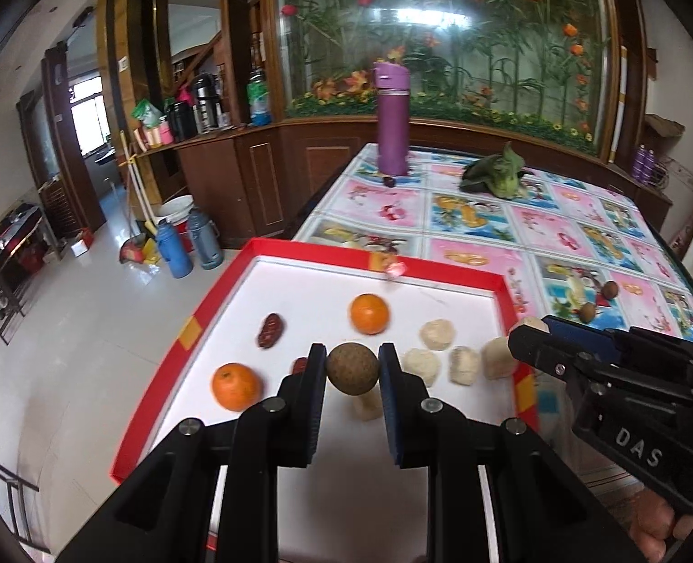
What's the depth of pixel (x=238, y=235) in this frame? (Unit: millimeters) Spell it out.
One thousand five hundred eighty-one millimetres.
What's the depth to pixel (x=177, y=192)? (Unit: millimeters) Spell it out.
One thousand seven hundred twenty-one millimetres.
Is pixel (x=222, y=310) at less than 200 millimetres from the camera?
No.
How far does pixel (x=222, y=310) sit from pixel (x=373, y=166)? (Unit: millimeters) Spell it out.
Four hundred thirty-eight millimetres.
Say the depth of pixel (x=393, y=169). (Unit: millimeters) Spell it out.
Five hundred six millimetres.
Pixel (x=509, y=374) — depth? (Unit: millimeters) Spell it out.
One hundred eighty-two millimetres.
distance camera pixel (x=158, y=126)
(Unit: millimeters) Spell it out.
One thousand one hundred ninety-eight millimetres.
